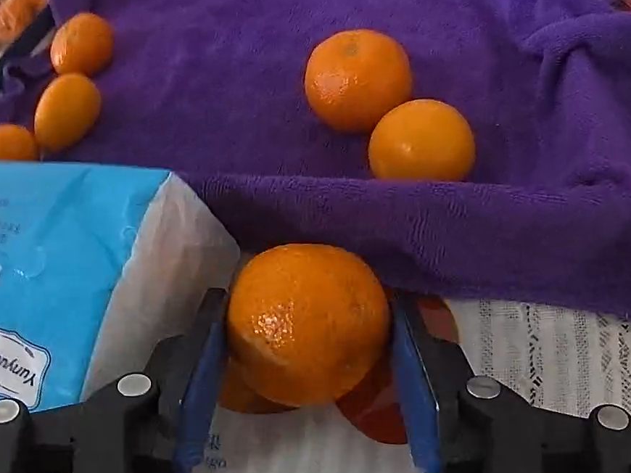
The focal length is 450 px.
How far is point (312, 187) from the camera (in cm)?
12.3
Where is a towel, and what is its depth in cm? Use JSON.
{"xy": [568, 213], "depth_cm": 10.2}
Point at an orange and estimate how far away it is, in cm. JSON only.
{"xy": [358, 75], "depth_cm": 15.5}
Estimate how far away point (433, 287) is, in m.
0.131
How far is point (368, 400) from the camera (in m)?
0.120
